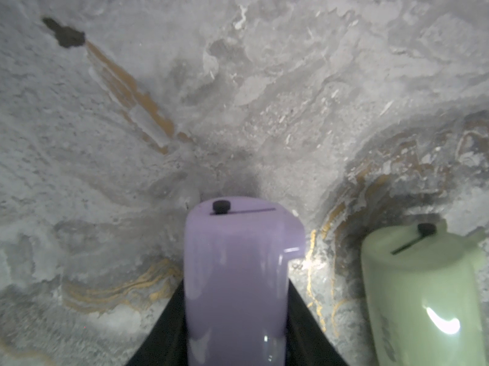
<question>Is the green flashlight at pixel (418, 301) at a distance of less than 20 cm from the tips of the gripper fingers?
A. No
B. Yes</question>
<answer>B.</answer>
